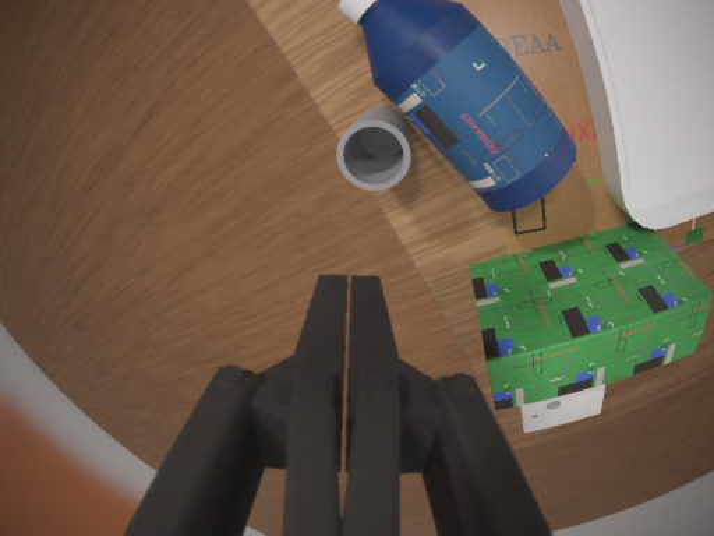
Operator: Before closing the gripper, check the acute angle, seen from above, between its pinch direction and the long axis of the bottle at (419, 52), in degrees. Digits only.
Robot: 41
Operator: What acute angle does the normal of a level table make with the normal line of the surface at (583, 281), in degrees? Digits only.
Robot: 90
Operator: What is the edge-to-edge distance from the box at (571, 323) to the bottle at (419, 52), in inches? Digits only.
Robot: 2.3
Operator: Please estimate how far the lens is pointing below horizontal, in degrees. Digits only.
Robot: 56
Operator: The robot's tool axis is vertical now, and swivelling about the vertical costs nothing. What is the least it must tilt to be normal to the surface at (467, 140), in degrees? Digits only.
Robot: 29
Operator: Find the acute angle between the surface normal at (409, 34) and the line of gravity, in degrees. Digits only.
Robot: 35
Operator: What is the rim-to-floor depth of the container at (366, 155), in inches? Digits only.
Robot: 2.1
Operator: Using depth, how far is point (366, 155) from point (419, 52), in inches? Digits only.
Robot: 3.5
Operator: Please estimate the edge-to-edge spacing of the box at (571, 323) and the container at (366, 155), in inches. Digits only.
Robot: 3.8
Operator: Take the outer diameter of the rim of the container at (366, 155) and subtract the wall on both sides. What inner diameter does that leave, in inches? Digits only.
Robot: 1.2
